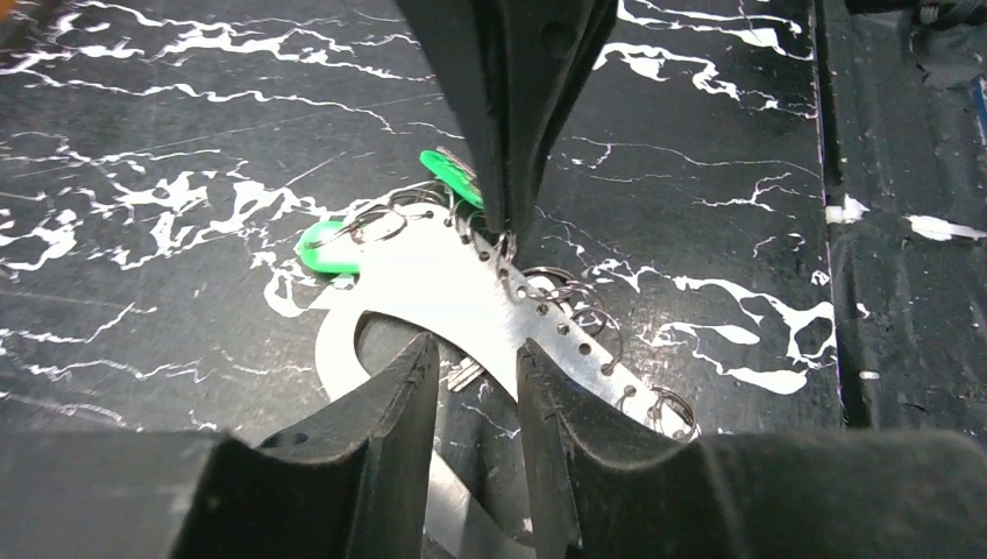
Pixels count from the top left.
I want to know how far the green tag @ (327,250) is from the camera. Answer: 0.200 meters
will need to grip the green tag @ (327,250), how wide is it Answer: 0.023 meters
